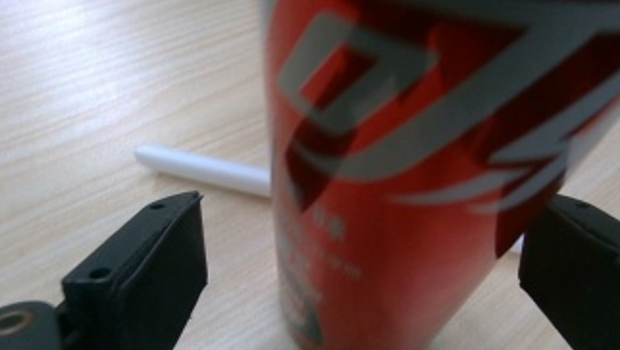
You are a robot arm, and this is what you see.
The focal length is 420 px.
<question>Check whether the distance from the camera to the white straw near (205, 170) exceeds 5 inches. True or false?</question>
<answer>True</answer>
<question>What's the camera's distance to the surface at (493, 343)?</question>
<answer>Around 5.5 inches</answer>
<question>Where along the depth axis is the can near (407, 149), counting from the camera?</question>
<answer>Around 2.4 inches</answer>
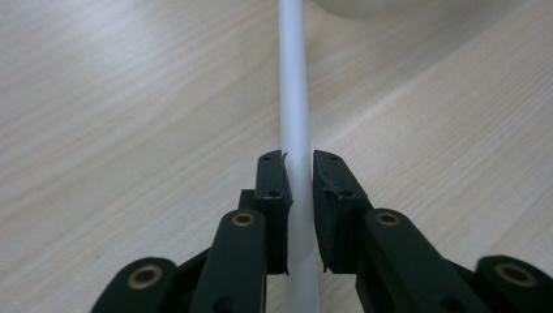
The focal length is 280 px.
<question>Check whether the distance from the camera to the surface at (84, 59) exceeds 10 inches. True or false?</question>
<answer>False</answer>
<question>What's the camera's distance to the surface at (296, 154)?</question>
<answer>Around 4.4 inches</answer>
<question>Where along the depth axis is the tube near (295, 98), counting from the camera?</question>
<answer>Around 4.9 inches</answer>
